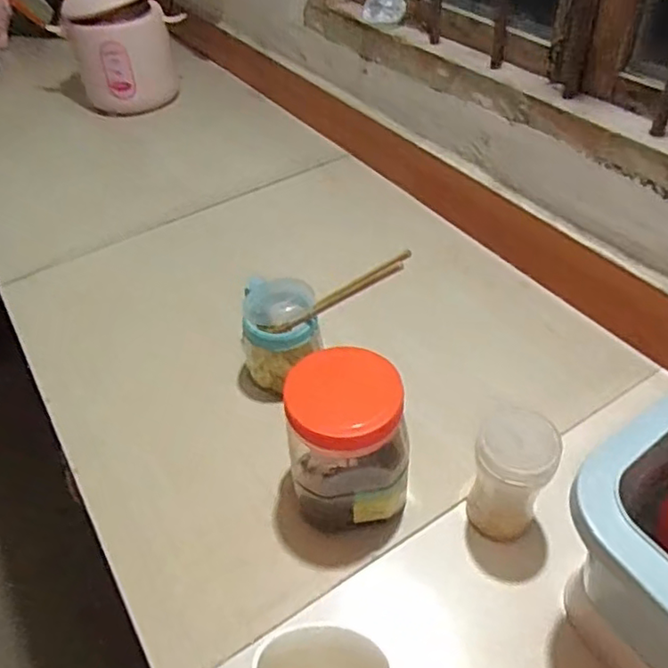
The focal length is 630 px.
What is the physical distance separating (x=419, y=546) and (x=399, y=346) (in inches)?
8.54

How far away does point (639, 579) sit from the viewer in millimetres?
381

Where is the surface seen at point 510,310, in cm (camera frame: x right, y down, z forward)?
(20.7, -2.8, 73.5)

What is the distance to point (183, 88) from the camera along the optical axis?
1.348 metres

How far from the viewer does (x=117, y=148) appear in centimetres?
126.7

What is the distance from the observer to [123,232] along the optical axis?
1.178m

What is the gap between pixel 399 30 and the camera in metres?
0.867

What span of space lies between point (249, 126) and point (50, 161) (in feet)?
1.542

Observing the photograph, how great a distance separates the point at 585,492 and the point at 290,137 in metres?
1.339

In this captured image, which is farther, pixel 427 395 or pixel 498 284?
pixel 498 284

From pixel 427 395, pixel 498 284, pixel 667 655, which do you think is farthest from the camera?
pixel 498 284

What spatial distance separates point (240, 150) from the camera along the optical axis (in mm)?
1500

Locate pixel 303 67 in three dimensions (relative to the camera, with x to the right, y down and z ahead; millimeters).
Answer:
(-54, -471, 1096)

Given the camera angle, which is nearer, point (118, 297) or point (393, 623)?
point (393, 623)

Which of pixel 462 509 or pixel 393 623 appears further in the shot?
pixel 462 509

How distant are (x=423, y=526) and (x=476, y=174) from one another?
48.5 centimetres

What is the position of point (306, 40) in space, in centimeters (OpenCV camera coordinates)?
(-4.6, -50.1, 105.9)

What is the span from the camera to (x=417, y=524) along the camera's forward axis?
0.570 meters

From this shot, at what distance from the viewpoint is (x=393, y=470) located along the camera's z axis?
1.733ft

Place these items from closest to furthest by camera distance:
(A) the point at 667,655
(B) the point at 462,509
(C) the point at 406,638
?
(A) the point at 667,655
(C) the point at 406,638
(B) the point at 462,509

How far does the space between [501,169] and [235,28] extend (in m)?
0.755

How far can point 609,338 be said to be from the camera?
2.300 ft

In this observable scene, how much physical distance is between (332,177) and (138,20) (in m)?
0.540
